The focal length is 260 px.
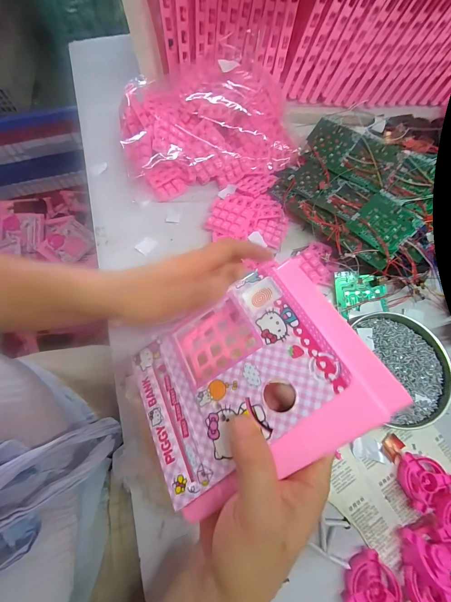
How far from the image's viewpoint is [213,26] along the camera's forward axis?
38.4cm

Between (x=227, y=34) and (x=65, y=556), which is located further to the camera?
(x=227, y=34)

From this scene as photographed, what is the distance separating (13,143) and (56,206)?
0.835ft

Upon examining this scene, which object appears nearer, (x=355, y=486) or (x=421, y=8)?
(x=355, y=486)

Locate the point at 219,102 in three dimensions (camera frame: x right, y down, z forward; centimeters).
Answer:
(-0.9, -29.0, 38.5)

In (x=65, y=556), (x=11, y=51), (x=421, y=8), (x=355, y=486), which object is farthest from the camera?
(x=11, y=51)

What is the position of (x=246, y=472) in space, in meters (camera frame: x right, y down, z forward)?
(0.011, 0.093, 0.143)

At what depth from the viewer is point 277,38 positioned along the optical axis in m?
0.397

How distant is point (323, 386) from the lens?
16.1cm

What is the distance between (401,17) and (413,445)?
566mm

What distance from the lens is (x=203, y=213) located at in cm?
40.7

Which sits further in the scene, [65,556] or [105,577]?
[105,577]

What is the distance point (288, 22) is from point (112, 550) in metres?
0.733

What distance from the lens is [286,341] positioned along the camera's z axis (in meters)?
0.180

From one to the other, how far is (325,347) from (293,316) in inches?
1.19

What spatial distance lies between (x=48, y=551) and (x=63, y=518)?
0.066 ft

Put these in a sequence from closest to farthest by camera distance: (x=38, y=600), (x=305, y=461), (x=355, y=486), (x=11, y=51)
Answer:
(x=305, y=461) < (x=38, y=600) < (x=355, y=486) < (x=11, y=51)

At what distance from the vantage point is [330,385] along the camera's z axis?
6.28 inches

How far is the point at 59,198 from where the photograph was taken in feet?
3.575

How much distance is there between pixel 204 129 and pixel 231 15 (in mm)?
153

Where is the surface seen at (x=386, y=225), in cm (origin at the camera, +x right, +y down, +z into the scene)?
(21.6, -10.0, 35.2)

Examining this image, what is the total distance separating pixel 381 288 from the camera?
368mm

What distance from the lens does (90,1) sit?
1.294m
